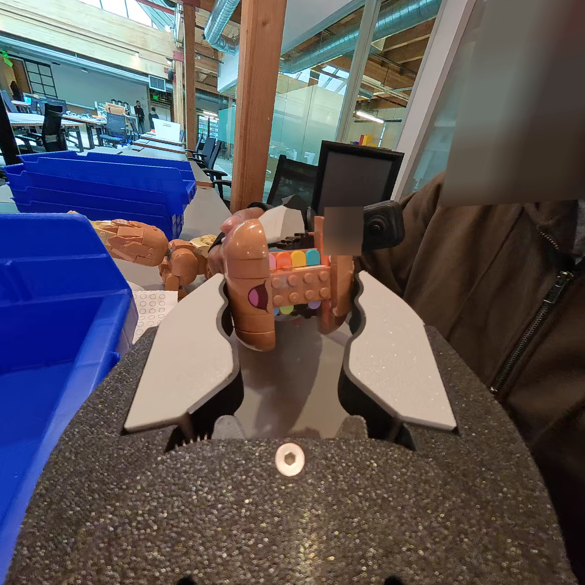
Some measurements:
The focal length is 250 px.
If you stretched a string from the spot at pixel <33, 93> straight to the spot at pixel <524, 237>, how long would it be, in cm?
Answer:
798.3 cm
If you stretched a string from the spot at pixel <50, 25> straight to the spot at pixel <176, 301>, how long would it be, in cm?
Answer:
736.0 cm
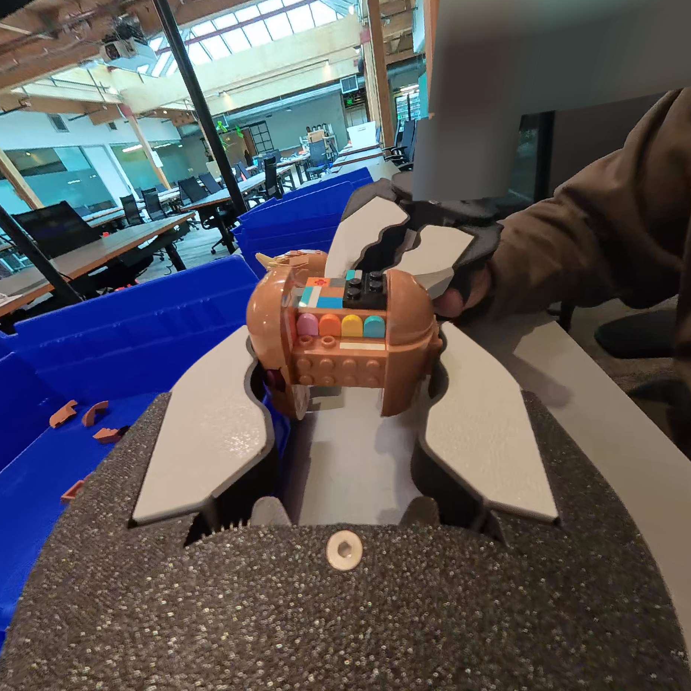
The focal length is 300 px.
If you stretched a string from the spot at pixel <684, 496> straight to the spot at pixel <154, 267>, how long would it be, in cm?
Answer:
564.7 cm
If you stretched a string from the spot at pixel <46, 49> straight to the spot at pixel <57, 17>, how long would it be, in cm?
Answer:
53.9 cm
